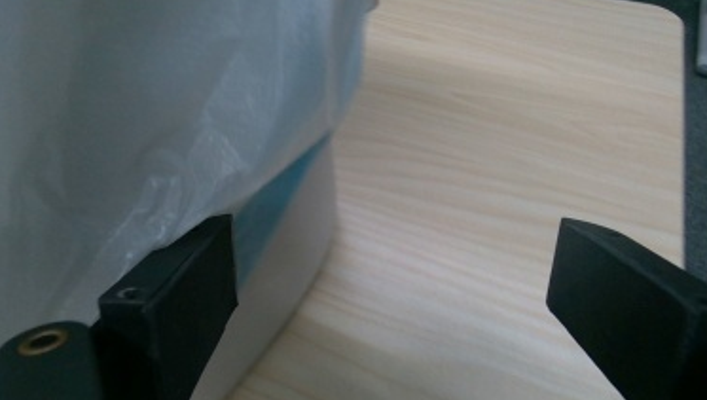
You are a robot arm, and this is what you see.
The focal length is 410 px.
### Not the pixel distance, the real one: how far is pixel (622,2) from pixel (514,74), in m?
Somewhere around 0.138 meters.

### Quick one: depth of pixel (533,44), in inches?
I'd estimate 11.6 inches.

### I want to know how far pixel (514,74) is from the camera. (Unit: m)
Roughly 0.275 meters from the viewpoint.

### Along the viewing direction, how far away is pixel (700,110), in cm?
About 121.1 centimeters.

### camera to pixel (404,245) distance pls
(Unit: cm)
Approximately 19.9 centimeters.

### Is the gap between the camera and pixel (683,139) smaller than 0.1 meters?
no

